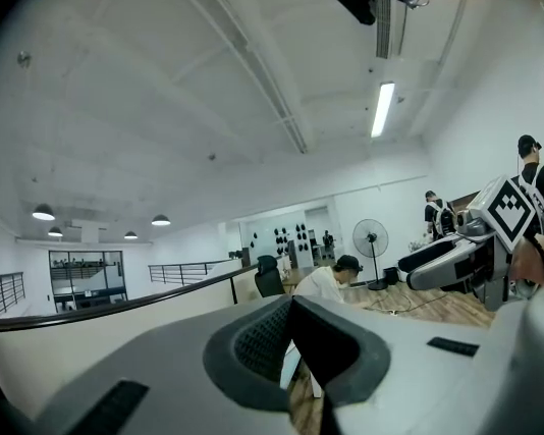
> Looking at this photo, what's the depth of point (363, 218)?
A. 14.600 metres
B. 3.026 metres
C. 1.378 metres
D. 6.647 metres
B. 3.026 metres
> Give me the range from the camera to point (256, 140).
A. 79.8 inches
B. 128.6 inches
B. 128.6 inches
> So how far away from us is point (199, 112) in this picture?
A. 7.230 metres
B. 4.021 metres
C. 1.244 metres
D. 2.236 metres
D. 2.236 metres
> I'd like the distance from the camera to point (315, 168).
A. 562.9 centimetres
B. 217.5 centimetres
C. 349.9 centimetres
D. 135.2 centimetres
C. 349.9 centimetres
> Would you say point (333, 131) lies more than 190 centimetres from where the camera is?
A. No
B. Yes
B. Yes
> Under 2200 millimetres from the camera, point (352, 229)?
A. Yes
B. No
B. No
